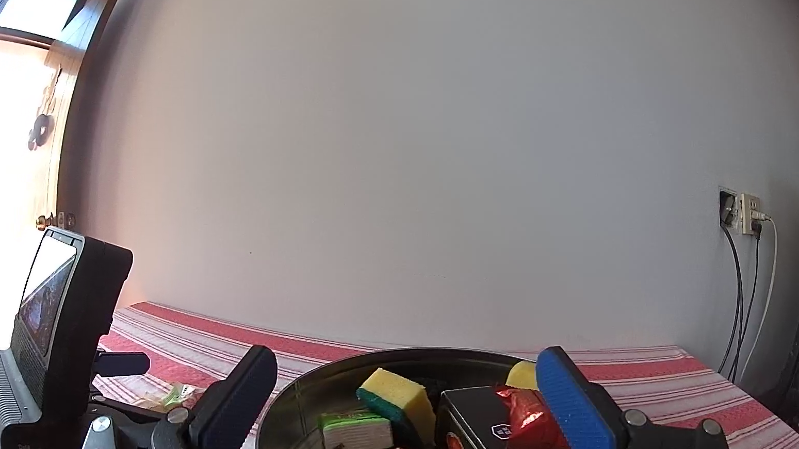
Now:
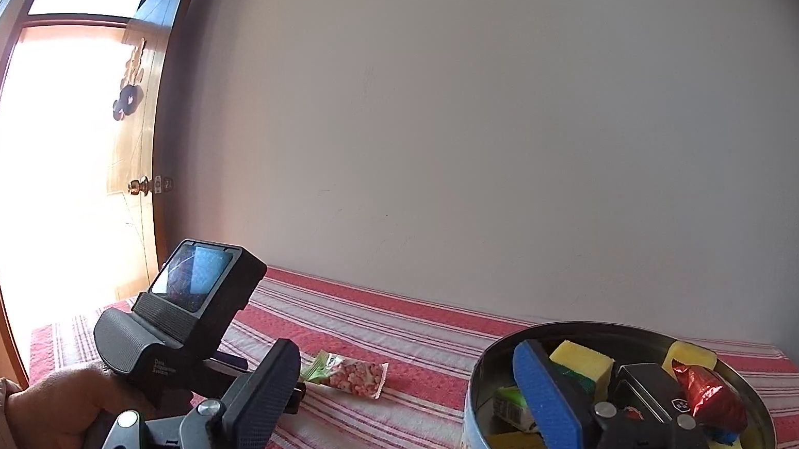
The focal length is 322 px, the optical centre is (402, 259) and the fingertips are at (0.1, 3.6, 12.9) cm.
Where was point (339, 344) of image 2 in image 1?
[199, 376]
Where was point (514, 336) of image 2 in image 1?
[331, 365]
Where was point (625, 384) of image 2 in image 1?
[446, 410]
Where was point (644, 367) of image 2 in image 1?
[473, 391]
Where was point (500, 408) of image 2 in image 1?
[322, 432]
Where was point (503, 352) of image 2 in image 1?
[328, 381]
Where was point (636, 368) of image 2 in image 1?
[462, 393]
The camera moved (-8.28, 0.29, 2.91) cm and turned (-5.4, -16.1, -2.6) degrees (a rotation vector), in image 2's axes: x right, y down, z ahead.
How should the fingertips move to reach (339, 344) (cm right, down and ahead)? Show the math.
Match in image 1: (199, 376)
Lens distortion: too large to triangulate
Depth ≈ 36.4 cm
Right of the camera ≈ -7.5 cm
Down from the camera ≈ 9.9 cm
Offset = (right, down, depth) - fingertips = (-7.5, 9.9, 36.4) - (0.1, 3.6, 12.9) = (-7.6, 6.3, 23.5) cm
Is that point where the fingertips would close? no
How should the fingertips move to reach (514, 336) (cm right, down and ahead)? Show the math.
Match in image 1: (331, 365)
Lens distortion: too large to triangulate
Depth ≈ 26.3 cm
Right of the camera ≈ 9.7 cm
Down from the camera ≈ 6.7 cm
Offset = (right, down, depth) - fingertips = (9.7, 6.7, 26.3) - (0.1, 3.6, 12.9) = (9.6, 3.1, 13.4) cm
Is that point where the fingertips would close? no
